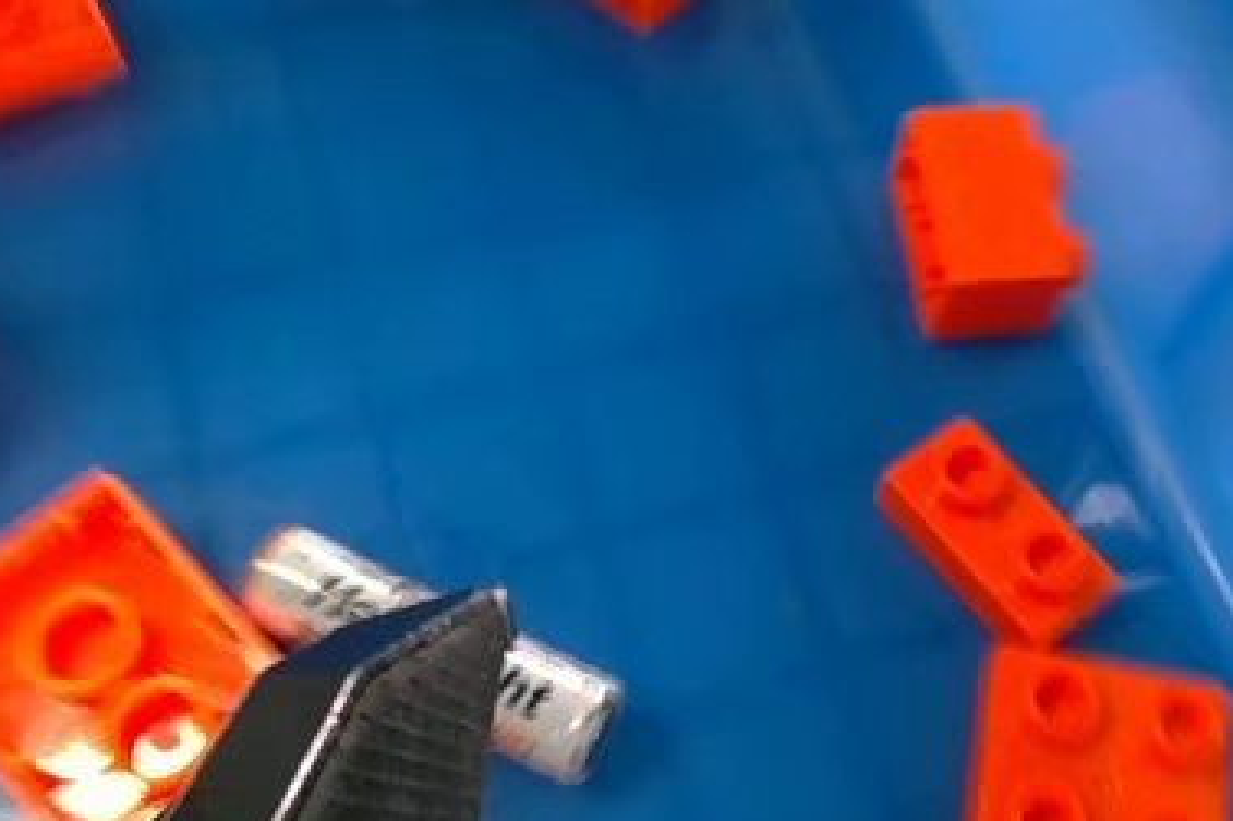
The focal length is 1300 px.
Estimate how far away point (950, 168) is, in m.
0.191
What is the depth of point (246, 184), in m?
0.194
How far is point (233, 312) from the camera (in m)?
0.185
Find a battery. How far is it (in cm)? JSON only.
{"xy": [305, 587], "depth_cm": 15.9}
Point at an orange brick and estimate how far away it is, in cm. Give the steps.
Position in the image: (1100, 803)
Endpoints: (973, 774), (1232, 813)
Size in the image = √((1232 − 973)² + (813 − 774)²) = 262 px
Physical size ≈ 3.2 cm
Distance = focal length × physical size ÷ size in the image = 1300 × 3.2 ÷ 262 = 15.9 cm
